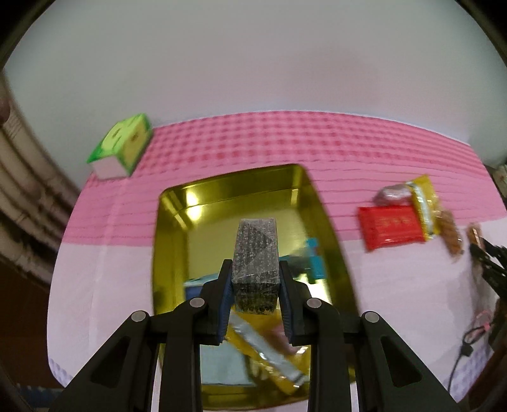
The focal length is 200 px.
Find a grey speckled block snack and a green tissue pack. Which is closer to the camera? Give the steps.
Grey speckled block snack: pixel (256, 254), depth ≈ 11.0 cm
Green tissue pack: pixel (122, 149), depth ≈ 27.1 cm
Depths: 11.0 < 27.1
Closer: grey speckled block snack
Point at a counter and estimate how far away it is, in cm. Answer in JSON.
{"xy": [95, 269], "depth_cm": 21.0}
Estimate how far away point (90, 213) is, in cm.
26.7
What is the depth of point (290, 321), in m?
0.069
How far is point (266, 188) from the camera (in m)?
0.243
